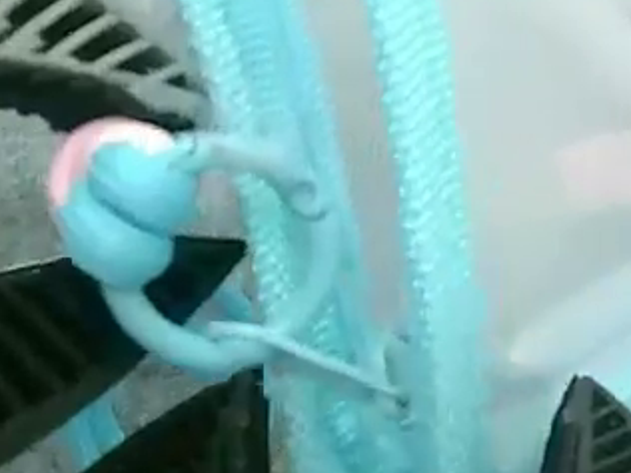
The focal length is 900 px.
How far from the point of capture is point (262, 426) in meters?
0.12

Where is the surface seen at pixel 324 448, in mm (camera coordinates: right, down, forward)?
(1, 29, 123)

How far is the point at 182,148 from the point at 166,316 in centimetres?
2.1

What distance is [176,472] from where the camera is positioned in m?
0.10

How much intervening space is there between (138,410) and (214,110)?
0.328 ft

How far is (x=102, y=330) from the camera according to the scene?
0.10 m

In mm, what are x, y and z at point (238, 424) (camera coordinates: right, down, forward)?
(-10, 24, 114)

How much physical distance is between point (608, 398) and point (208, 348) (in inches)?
2.20

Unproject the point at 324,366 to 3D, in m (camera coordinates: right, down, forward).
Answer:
(0.001, 0.016, 0.110)

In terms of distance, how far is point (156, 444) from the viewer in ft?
0.36

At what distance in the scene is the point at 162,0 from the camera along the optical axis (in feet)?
0.73

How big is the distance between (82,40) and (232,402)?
0.167 ft

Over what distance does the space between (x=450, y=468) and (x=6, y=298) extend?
5.9 centimetres

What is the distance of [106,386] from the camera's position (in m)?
0.10

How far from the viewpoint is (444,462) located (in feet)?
0.38

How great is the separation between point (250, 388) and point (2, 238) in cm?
9.1

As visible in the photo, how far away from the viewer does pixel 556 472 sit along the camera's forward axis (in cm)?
11.0

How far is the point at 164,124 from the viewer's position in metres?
0.10
